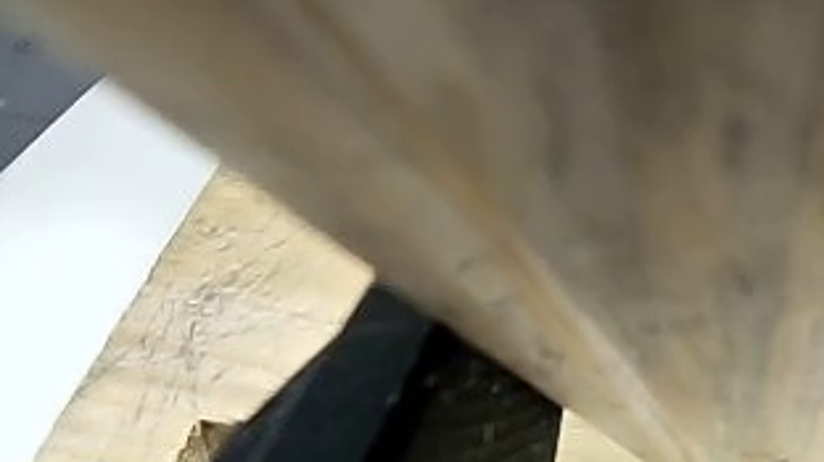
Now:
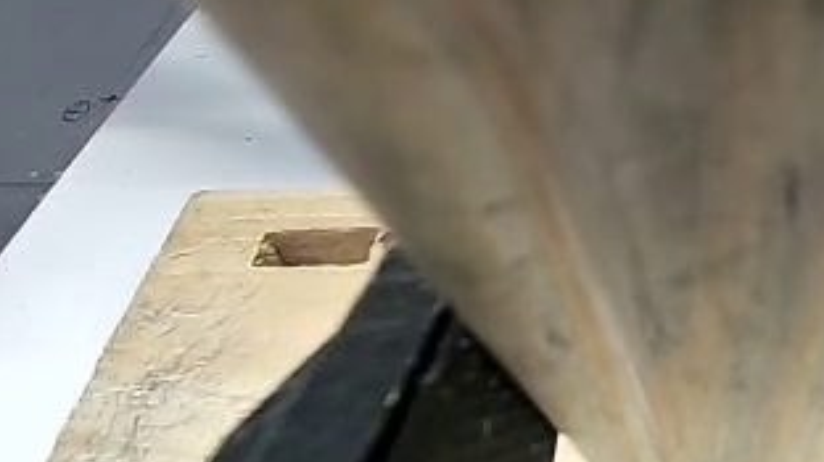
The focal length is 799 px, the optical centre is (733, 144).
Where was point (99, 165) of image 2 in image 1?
[101, 105]
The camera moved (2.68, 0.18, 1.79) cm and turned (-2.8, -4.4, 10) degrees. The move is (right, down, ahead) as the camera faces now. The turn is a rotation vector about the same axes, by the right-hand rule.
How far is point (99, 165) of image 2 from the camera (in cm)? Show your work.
In image 1: (101, 105)
Lens distortion: small
With the camera's turn undone = (101, 105) rotated by (2.8, 4.4, -10) degrees = (194, 169)
Parallax in x = 194 - 99 = 95 px
Pixels from centre = 194 - 733 = -539 px
Depth = (focal length * move right - pixels from centre * move ahead) / parallax = (799 * 2.68 - (-539) * 1.79) / 95 = (2141.32 - (-964.81)) / 95 = 3106.13 / 95 = 32.7 cm
